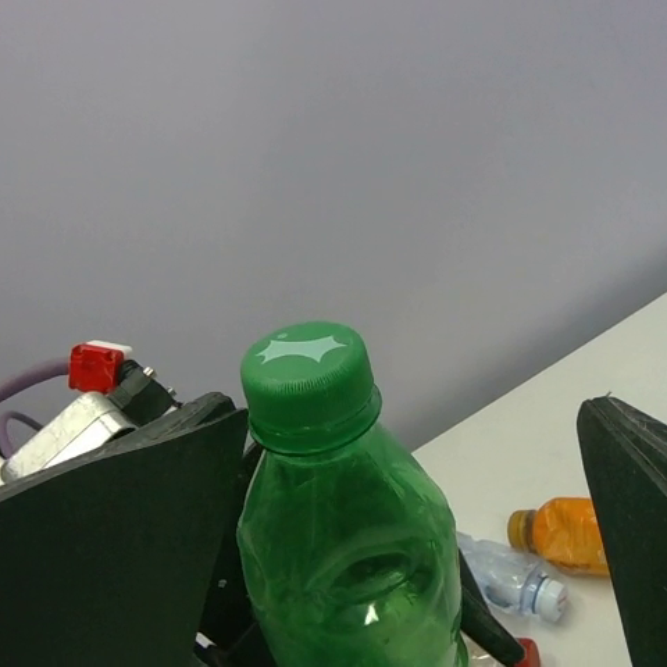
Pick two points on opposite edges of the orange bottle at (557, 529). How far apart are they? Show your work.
Physical size: about 5.8 cm
Edges: (557, 498), (557, 566)
Apparent size = 566 - 498 = 68 px
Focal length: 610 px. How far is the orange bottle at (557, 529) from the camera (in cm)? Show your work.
Distance from the camera = focal length * physical size / apparent size = 610 * 5.8 / 68 = 52.0 cm
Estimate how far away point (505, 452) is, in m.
0.70
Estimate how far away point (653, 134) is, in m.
0.74
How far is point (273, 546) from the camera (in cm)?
14.5
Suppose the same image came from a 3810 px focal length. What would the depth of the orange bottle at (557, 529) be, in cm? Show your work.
Distance from the camera = focal length * physical size / apparent size = 3810 * 5.8 / 68 = 325.0 cm
